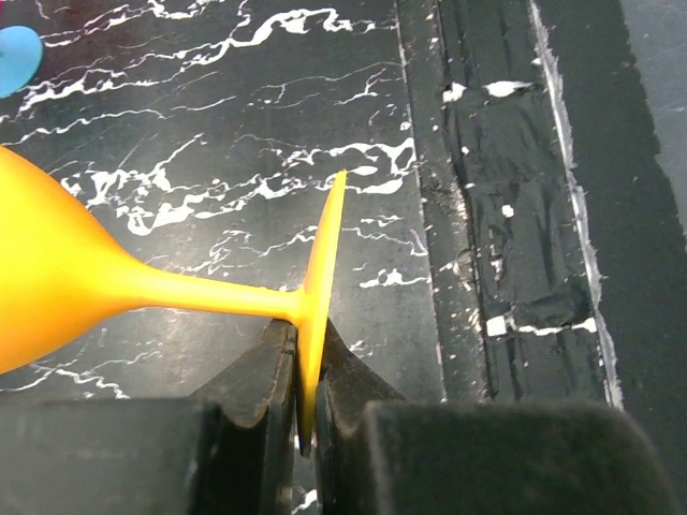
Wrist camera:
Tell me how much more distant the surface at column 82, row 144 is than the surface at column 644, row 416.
10.1 centimetres

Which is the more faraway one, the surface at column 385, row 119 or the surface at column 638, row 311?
The surface at column 385, row 119

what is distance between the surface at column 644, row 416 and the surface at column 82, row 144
43.2 centimetres

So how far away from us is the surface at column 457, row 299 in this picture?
30.1 centimetres

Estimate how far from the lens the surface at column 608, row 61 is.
32.1 centimetres

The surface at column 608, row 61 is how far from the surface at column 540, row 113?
5.6 centimetres

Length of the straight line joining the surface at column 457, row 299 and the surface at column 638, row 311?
10.0 centimetres

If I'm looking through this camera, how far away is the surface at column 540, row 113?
32.0 centimetres

